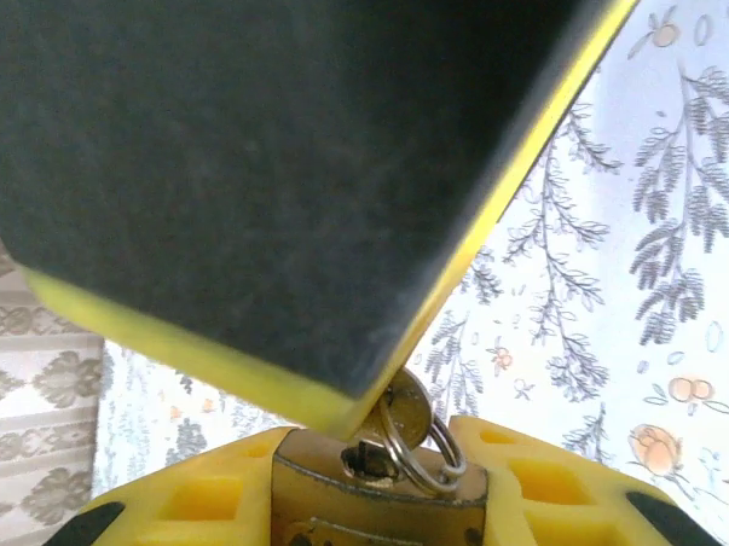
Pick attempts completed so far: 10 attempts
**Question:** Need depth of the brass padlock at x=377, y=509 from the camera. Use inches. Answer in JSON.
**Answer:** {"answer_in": 2.3}

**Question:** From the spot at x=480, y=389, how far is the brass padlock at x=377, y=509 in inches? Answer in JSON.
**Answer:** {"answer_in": 7.2}

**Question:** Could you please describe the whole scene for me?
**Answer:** A yellow gripper holds a brass-coloured lock with a key and metal rings at its keyhole. A large dark panel with yellow edges fills much of the upper left. Behind them is a white surface printed with grey leafy sprigs and orange flowers, with a beige patterned fabric at the left edge.

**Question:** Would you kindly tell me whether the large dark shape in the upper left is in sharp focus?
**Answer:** No, it looks somewhat blurry, especially along its edges.

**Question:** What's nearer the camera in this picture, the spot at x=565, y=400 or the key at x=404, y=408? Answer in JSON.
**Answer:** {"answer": "key at x=404, y=408"}

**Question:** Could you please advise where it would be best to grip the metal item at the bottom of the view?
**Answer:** By the sides of its body.

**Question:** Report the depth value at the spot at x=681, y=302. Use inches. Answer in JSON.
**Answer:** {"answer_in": 7.1}

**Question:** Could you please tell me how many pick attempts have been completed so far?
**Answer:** So far, 10 pick attempts have been completed.

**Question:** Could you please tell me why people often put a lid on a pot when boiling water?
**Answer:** A lid keeps the heat in, so the water boils faster.

